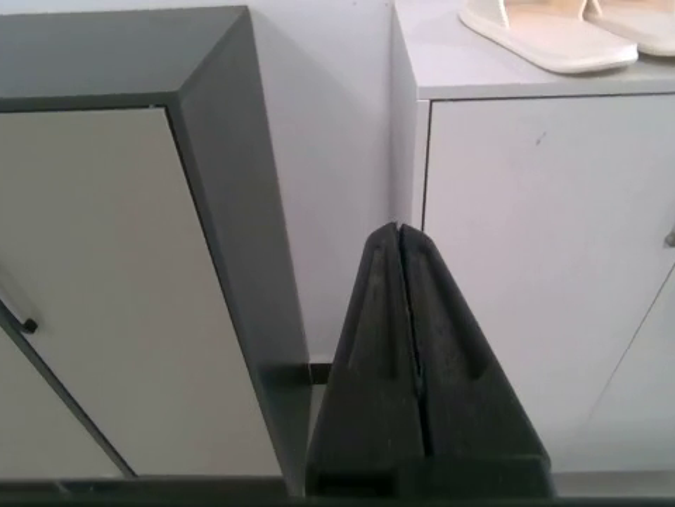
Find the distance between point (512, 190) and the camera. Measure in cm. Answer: 31.6 cm.
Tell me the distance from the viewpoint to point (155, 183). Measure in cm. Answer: 32.3 cm.
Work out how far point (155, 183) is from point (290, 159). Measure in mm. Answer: 267 mm.
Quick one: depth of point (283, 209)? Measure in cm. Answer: 61.9 cm.
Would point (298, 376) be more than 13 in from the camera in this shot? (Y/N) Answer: Y.
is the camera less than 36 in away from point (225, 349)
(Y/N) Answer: Y.
